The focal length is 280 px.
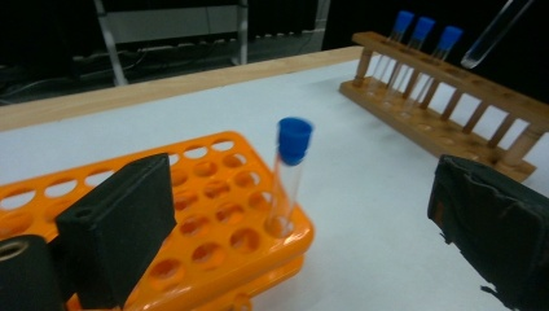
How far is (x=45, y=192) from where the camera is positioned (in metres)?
0.18

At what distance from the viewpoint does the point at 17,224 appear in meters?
0.16

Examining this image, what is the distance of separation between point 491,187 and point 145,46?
7.294 ft

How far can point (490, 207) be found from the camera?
6.8cm

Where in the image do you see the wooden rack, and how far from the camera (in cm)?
(446, 117), 35.1 cm

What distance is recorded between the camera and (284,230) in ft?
0.55

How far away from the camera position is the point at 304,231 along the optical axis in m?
0.17

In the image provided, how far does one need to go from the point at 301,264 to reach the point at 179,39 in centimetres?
217.4

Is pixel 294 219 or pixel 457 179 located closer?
pixel 457 179

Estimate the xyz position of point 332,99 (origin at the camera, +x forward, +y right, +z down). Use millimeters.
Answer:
(403, 82, -81)

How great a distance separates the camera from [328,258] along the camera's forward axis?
0.697 ft

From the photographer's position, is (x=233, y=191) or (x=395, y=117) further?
(x=395, y=117)

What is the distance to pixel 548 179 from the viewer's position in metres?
0.31

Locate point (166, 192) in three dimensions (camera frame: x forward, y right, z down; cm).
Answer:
(8.5, -3.3, 1.1)

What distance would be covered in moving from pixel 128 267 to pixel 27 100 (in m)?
1.85

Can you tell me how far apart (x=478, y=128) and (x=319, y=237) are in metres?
0.30

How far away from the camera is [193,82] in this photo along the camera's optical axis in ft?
1.47

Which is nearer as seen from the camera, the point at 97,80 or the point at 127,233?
the point at 127,233
